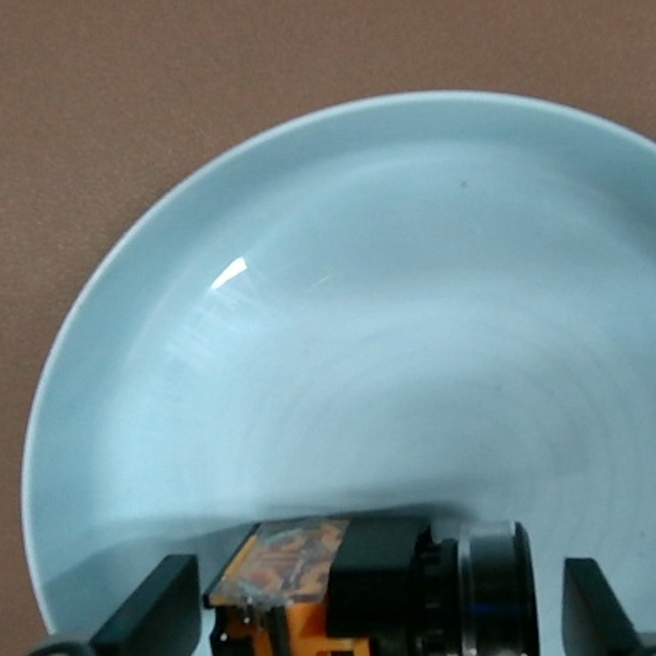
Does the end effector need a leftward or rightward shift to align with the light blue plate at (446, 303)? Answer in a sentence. For alignment with the light blue plate, the direction of travel is right.
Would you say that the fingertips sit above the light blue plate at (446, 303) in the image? No.
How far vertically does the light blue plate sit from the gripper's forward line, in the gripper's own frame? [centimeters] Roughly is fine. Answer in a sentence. The gripper's vertical error to the light blue plate, expressed in its own frame, is 7 centimeters up.
